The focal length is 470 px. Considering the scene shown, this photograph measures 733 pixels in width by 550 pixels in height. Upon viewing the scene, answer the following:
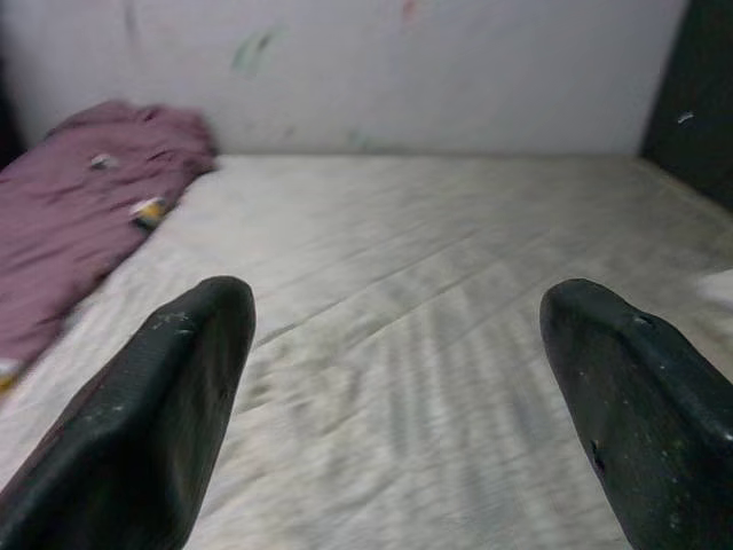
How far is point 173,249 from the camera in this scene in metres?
0.894

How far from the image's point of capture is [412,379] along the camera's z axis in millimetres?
602

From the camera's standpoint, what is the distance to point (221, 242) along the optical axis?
2.995ft

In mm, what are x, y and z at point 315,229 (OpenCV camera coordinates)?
(-110, -91, 949)

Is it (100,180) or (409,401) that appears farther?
(100,180)

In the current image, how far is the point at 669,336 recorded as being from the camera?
0.227ft

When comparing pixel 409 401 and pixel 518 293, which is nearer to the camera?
pixel 409 401

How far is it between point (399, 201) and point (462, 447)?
662 mm

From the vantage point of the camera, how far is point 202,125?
1280 millimetres

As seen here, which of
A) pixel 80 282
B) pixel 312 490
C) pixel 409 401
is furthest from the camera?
pixel 80 282

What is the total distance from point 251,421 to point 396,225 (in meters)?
0.539

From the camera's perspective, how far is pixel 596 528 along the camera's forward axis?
0.441 m

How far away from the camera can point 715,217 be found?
99.8 cm

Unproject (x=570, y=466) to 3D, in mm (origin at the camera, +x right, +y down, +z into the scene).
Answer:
(216, 207, 496)

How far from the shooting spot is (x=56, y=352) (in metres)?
0.654

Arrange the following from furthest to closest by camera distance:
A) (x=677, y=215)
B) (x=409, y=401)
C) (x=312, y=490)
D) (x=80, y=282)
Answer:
(x=677, y=215)
(x=80, y=282)
(x=409, y=401)
(x=312, y=490)

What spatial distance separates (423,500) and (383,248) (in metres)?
0.505

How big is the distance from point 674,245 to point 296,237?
739 mm

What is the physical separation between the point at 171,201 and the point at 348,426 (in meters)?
0.739

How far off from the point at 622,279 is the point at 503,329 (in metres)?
0.279

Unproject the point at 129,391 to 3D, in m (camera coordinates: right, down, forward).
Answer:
(-0.031, 0.015, 0.060)

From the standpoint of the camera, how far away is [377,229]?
0.948 metres

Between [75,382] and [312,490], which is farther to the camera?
[75,382]
